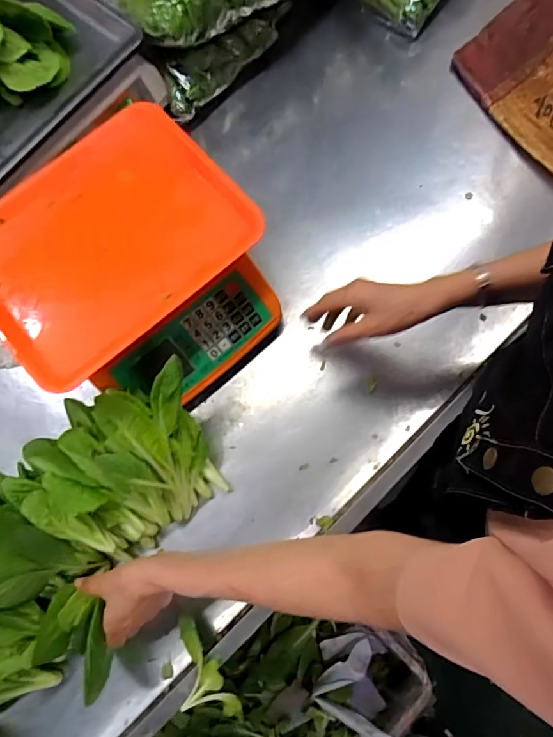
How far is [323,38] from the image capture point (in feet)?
2.470

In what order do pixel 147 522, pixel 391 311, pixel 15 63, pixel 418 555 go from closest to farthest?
pixel 418 555
pixel 391 311
pixel 147 522
pixel 15 63

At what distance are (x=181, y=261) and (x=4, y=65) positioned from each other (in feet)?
1.031

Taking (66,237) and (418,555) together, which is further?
(66,237)

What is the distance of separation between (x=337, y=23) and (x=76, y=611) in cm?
86.0

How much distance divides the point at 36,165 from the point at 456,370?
56.6 cm

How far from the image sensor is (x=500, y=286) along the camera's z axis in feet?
1.511

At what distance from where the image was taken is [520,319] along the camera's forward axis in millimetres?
579

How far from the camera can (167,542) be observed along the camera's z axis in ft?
1.851

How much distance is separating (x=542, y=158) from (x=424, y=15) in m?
0.270

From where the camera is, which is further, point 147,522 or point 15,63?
point 15,63

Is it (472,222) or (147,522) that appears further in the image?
(472,222)

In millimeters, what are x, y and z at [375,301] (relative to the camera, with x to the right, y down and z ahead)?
(106, -67, 496)

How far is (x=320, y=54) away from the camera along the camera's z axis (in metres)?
0.759

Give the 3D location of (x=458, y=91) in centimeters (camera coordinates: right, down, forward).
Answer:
(26.2, -38.7, 70.0)

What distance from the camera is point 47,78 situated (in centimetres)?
64.7

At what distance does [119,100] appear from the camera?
0.674 meters

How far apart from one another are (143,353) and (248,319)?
130mm

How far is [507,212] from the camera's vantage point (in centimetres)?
65.0

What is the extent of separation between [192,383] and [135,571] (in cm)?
22.8

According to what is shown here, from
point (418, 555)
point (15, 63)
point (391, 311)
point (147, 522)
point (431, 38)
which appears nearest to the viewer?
point (418, 555)

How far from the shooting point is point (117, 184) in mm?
596

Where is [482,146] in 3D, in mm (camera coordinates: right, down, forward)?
(288, -302, 667)
